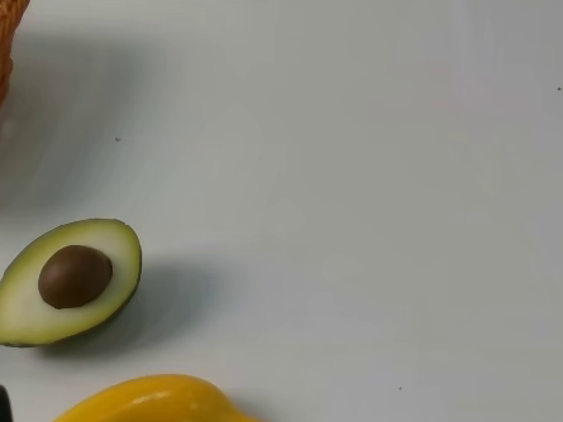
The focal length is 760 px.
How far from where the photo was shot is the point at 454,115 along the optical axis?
0.52m

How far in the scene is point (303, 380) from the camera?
403 millimetres

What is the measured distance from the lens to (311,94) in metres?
0.55

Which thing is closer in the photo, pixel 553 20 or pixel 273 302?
pixel 273 302

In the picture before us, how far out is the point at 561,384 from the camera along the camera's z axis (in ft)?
1.29

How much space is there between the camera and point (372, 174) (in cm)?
49.4

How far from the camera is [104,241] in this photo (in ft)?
1.39

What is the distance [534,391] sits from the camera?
39.2 cm

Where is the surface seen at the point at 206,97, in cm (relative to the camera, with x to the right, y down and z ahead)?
(-5.4, -8.2, 55.2)

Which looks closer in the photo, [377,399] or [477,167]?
[377,399]

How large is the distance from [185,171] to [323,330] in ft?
0.50

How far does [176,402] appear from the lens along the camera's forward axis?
1.191ft

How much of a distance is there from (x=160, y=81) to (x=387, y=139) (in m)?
0.18

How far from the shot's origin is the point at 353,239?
1.513 feet

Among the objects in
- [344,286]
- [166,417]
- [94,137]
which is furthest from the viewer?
[94,137]

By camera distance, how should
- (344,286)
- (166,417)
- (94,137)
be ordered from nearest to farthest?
(166,417) < (344,286) < (94,137)

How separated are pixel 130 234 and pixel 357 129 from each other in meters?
0.18

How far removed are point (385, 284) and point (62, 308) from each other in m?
0.18

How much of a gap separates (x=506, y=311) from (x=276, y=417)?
0.460ft

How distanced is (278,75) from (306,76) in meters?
0.02

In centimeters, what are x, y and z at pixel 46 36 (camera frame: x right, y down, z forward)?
(-18.7, -13.9, 61.0)

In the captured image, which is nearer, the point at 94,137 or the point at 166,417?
the point at 166,417

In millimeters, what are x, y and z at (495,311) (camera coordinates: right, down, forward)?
(118, 56, 423)
